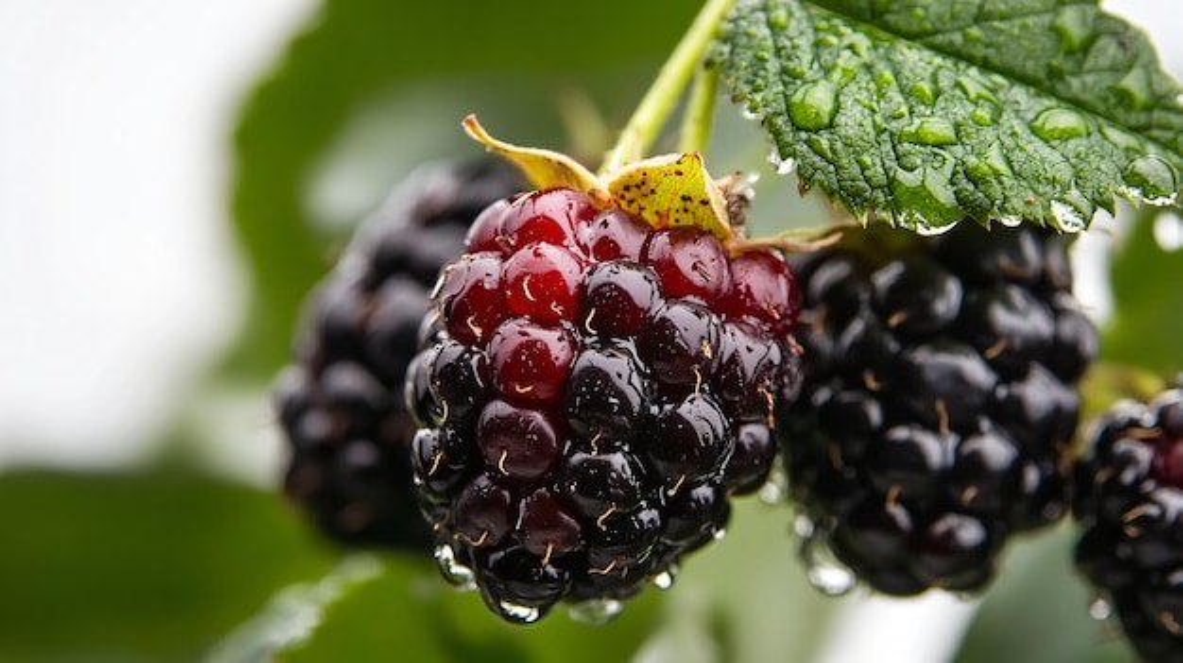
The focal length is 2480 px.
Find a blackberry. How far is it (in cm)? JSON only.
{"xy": [592, 401], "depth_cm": 13.5}
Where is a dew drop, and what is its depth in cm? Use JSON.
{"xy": [926, 199], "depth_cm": 14.3}
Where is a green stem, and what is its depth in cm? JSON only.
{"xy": [700, 110], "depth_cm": 15.4}
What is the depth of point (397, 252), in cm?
18.0
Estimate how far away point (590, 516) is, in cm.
13.7
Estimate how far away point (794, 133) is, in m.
0.147
